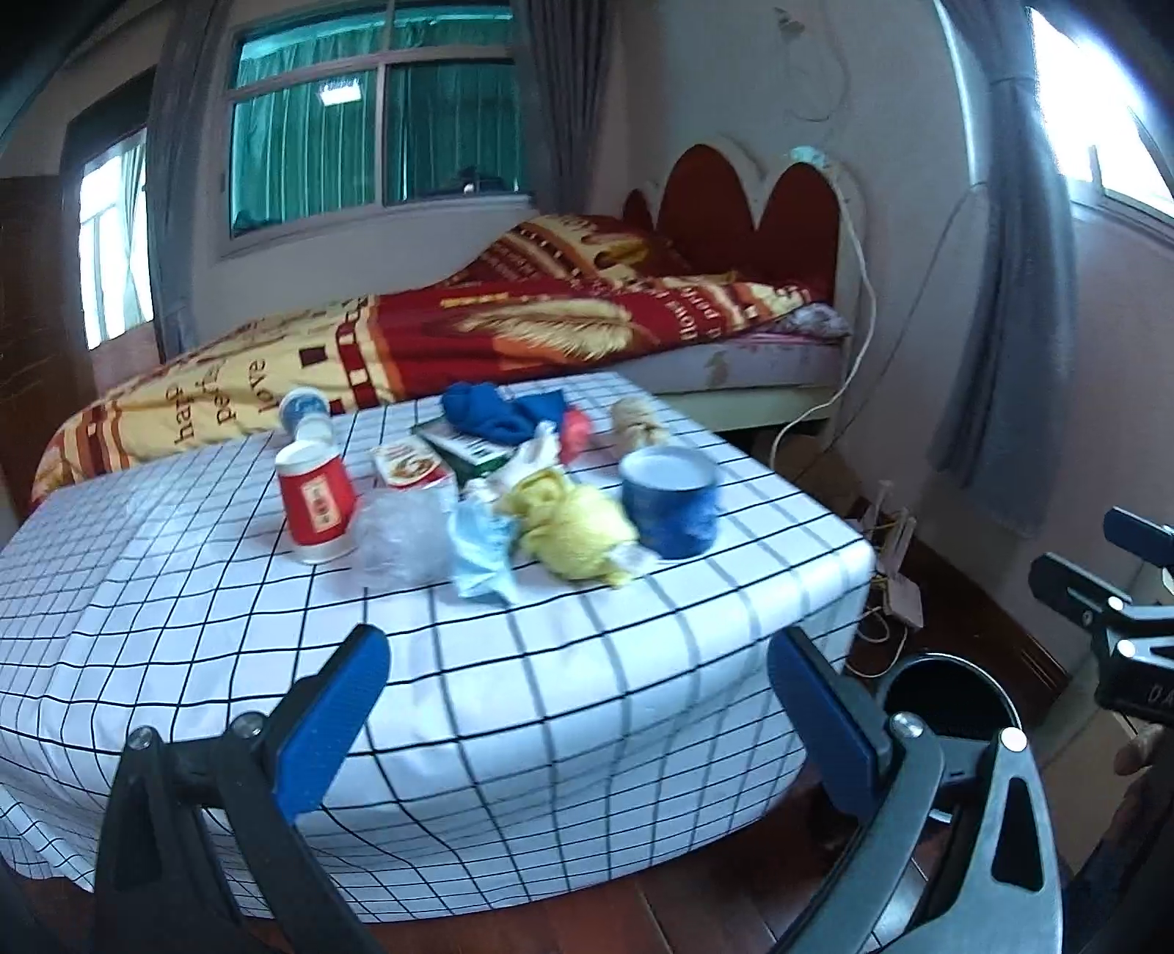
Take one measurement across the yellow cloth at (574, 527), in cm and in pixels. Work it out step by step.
Real size ≈ 5.9 cm
Edges: (547, 567), (600, 490)
Size in the image = √((600 - 547)² + (567 - 490)²) = 93 px
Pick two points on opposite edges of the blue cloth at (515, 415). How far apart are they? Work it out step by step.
Real size ≈ 10.9 cm
Edges: (443, 409), (561, 420)
Size in the image = √((561 - 443)² + (420 - 409)²) = 119 px
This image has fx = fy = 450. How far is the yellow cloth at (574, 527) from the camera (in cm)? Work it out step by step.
Depth = focal length × real size / size in the image = 450 × 5.9 / 93 = 28.5 cm
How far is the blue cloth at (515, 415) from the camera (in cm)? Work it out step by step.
Depth = focal length × real size / size in the image = 450 × 10.9 / 119 = 41.2 cm
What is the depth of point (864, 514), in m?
1.030
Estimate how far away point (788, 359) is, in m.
0.902
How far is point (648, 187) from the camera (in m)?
1.630
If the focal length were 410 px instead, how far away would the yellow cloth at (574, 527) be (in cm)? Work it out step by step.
Depth = focal length × real size / size in the image = 410 × 5.9 / 93 = 26.0 cm
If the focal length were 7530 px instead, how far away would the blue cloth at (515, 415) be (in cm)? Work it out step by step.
Depth = focal length × real size / size in the image = 7530 × 10.9 / 119 = 689.7 cm
